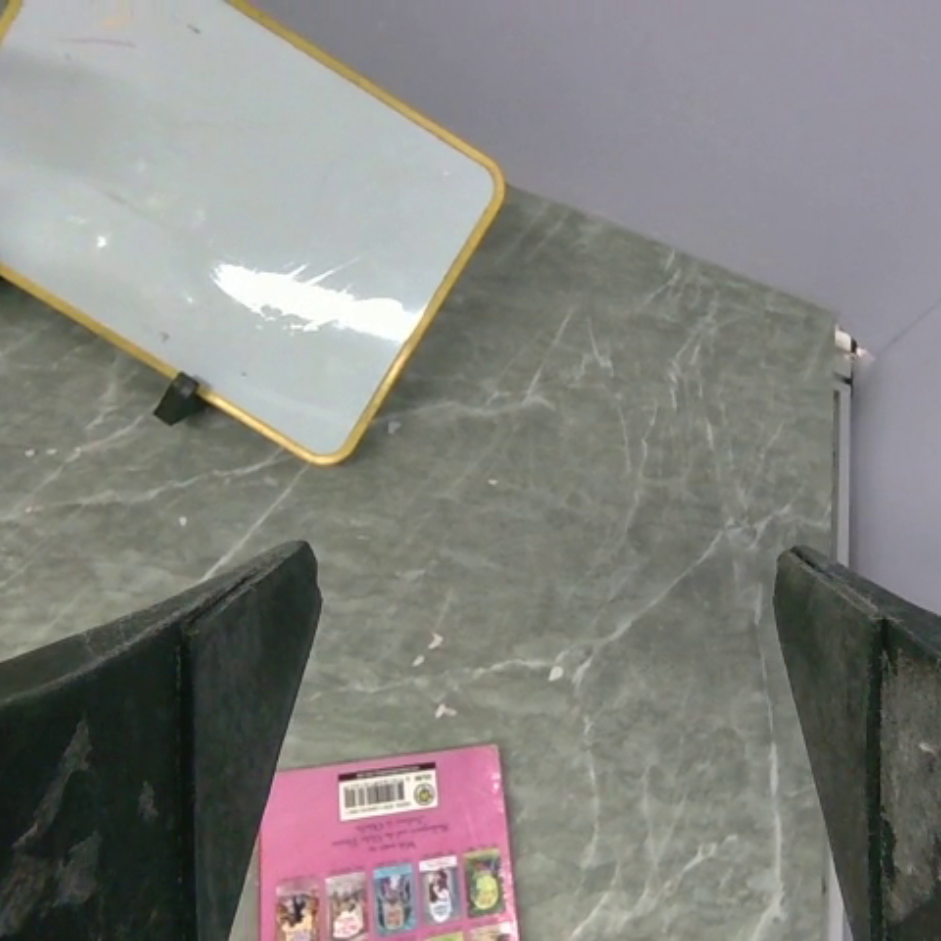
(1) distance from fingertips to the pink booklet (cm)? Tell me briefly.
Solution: Approximately 33.1 centimetres.
